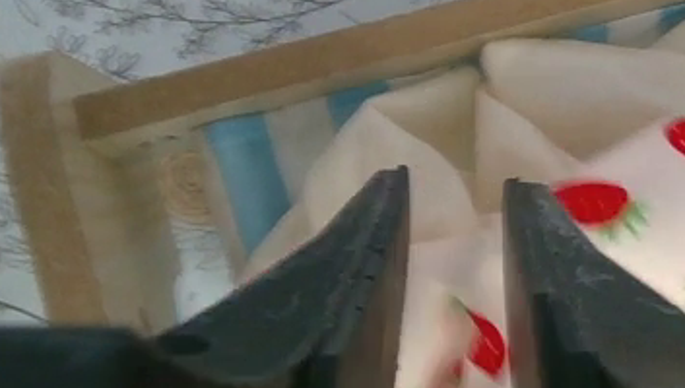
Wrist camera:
For point column 581, row 0 and point column 220, row 24, whose distance to the camera is larger? point column 220, row 24
I'd like to know the distance between point column 352, row 16 and point column 220, row 24. (Unit: inches) 2.1
Report the depth value at point column 260, row 130. (Unit: inches) 9.7
What's the difference between how far point column 352, row 16 is and how far point column 394, row 90 is from the camera (inches)? 4.3
